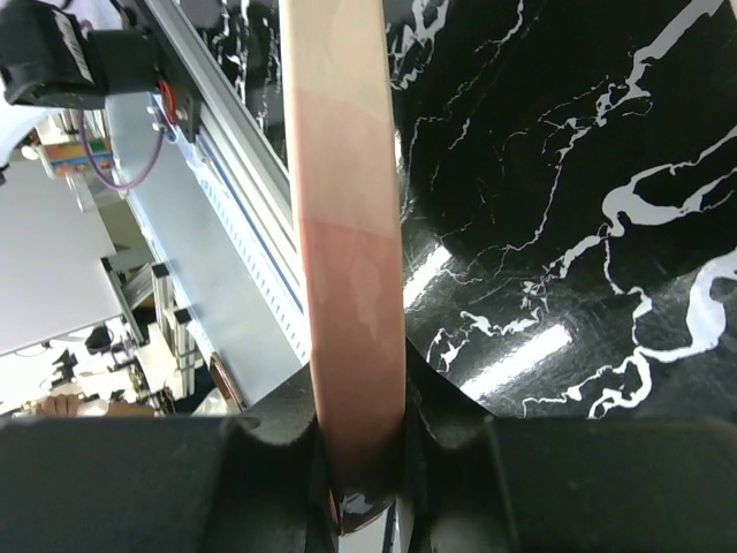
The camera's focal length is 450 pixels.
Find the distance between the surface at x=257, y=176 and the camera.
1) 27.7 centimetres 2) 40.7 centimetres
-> 2)
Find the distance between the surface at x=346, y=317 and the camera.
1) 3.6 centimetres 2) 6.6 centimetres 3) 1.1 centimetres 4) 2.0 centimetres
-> 2)
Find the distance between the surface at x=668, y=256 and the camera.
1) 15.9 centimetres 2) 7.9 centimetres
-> 1)
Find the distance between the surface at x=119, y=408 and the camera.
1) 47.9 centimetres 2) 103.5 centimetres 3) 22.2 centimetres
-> 2)
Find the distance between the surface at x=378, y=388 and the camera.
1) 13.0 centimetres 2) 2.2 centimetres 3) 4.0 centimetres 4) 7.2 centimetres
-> 4)
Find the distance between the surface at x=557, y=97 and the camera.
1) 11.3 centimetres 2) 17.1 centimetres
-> 2)
